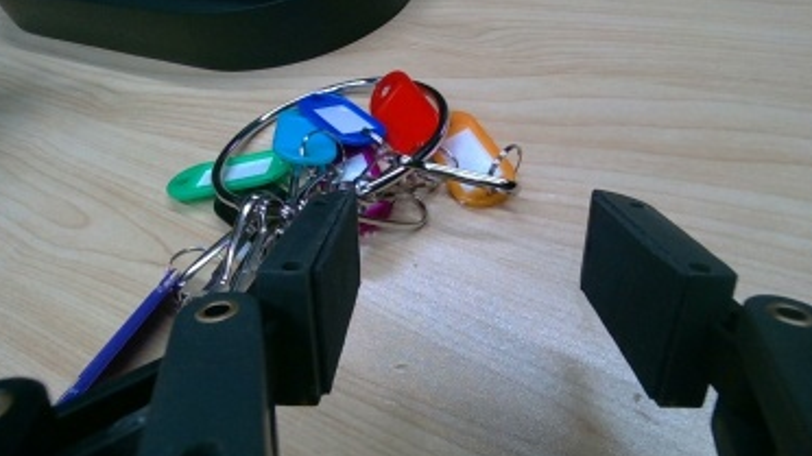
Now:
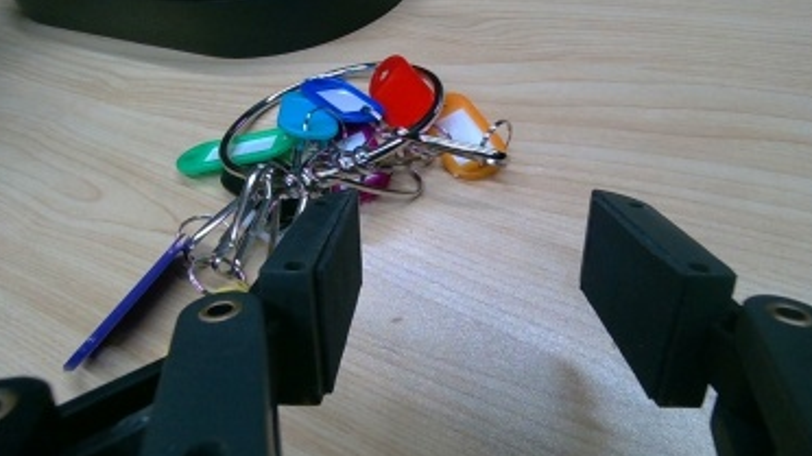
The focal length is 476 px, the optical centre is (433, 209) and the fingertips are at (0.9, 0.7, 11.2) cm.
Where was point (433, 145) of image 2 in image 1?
[438, 173]
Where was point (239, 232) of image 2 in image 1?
[233, 266]
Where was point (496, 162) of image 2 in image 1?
[505, 191]
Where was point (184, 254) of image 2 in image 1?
[174, 291]
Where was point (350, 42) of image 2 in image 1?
[350, 54]
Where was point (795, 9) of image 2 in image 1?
out of view
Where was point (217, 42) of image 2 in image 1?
[212, 54]
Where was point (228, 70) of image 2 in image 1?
[222, 85]
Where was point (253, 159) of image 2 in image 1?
[248, 184]
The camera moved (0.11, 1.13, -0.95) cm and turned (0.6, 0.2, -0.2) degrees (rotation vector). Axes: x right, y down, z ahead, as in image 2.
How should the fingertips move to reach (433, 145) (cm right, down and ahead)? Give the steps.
Same point in image 1: (438, 173)
Lens distortion: small
With the camera's turn undone = (438, 173) rotated by (-0.6, -0.2, 0.2) degrees = (436, 178)
Parallax in y = 178 - 145 = 33 px
Pixels from centre = 178 - 209 = -31 px
Depth = (focal length × move down - pixels from centre × move ahead) / parallax = (476 × 1.13 - (-31) × (-0.95)) / 33 = (537.88 - 29.45) / 33 = 508.43 / 33 = 15.4 cm
Right of the camera = (x - centre x) × depth / focal length = (433 - 433) × 15.4 / 476 = 0.0 cm
Down from the camera = (y - centre y) × depth / focal length = (145 - 209) × 15.4 / 476 = -2.1 cm
From the fingertips = (right, down, depth) - fingertips = (0.0, -2.1, 15.4) - (0.9, 0.7, 11.2) = (-0.9, -2.8, 4.2) cm
Between the fingers? no
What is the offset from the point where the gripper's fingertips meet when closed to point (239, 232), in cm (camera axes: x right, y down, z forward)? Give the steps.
Same point in image 1: (233, 266)
Lens distortion: small
With the camera's turn undone = (233, 266) rotated by (-0.6, -0.2, 0.2) degrees = (231, 270)
Parallax in y = 270 - 232 = 38 px
Pixels from centre = 270 - 209 = 61 px
Depth = (focal length × move down - pixels from centre × move ahead) / parallax = (476 × 1.13 - 61 × (-0.95)) / 38 = (537.88 - (-57.95)) / 38 = 595.83 / 38 = 15.7 cm
Right of the camera = (x - centre x) × depth / focal length = (239 - 433) × 15.7 / 476 = -6.4 cm
Down from the camera = (y - centre y) × depth / focal length = (232 - 209) × 15.7 / 476 = 0.8 cm
From the fingertips = (right, down, depth) - fingertips = (-6.4, 0.8, 15.7) - (0.9, 0.7, 11.2) = (-7.3, 0.1, 4.5) cm
Between the fingers? no
